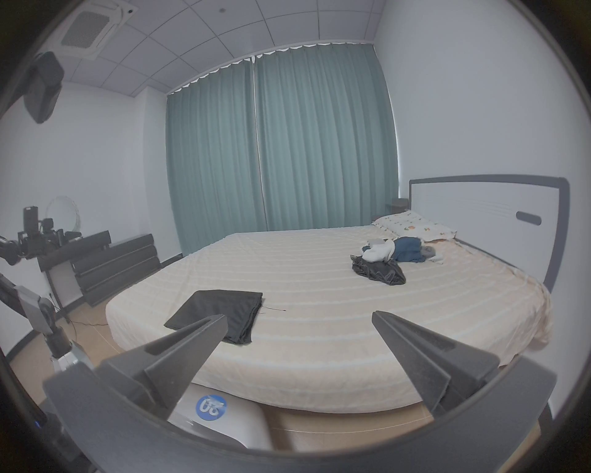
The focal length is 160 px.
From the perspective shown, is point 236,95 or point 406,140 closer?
point 406,140

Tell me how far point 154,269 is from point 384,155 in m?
3.46

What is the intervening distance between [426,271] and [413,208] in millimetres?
1040

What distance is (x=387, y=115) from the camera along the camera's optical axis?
1474mm

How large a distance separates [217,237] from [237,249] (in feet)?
4.11

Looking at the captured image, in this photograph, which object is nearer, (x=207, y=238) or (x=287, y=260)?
(x=287, y=260)

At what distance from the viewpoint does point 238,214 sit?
82.17 inches

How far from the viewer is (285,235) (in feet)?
4.98

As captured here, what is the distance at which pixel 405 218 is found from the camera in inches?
47.66

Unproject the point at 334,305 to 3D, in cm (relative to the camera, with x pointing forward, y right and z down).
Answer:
(49.9, 13.0, 22.8)

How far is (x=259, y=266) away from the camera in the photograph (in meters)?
0.86

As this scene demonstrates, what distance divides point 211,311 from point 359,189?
1867 mm

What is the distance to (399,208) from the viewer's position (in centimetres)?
156.1

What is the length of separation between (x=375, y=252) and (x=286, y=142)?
66.11 inches

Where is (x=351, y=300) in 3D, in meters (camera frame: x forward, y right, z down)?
(0.511, 0.194, 0.219)

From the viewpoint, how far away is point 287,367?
307 millimetres

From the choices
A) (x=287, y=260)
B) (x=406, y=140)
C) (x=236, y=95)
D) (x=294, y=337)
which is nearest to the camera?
(x=294, y=337)

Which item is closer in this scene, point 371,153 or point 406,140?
point 406,140

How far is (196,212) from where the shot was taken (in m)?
2.17

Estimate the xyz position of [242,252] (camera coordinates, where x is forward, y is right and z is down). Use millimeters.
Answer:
(1119, -379, 111)

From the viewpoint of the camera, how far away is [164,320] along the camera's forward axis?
43.0 centimetres

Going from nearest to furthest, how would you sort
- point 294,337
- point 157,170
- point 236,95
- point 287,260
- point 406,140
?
point 294,337 < point 287,260 < point 406,140 < point 236,95 < point 157,170

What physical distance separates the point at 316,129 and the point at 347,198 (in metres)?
0.91
